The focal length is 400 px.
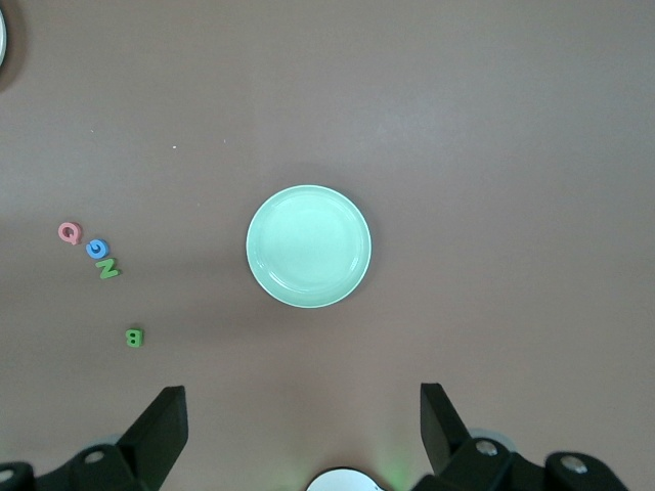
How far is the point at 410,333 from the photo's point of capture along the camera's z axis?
26.65 inches

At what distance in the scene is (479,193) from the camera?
636 millimetres

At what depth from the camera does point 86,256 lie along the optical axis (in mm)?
661

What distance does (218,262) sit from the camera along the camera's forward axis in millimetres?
660

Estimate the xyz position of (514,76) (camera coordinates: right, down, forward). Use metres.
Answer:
(0.284, -0.263, 0.605)

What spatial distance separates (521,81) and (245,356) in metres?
0.634

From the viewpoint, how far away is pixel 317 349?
68.3 centimetres

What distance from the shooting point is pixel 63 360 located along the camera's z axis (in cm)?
69.4

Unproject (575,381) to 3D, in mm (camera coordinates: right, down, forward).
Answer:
(431, 235, 687)

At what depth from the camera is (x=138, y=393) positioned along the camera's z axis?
0.703 m

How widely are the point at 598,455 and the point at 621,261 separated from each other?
1.180 ft

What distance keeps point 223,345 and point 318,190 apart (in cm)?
31.3

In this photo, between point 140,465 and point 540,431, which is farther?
point 540,431

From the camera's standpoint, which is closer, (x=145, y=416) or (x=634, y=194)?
(x=145, y=416)

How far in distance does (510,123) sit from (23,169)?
786 millimetres

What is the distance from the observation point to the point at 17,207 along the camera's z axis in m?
0.649

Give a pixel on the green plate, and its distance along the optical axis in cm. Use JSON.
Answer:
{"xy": [308, 247], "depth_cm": 65.1}
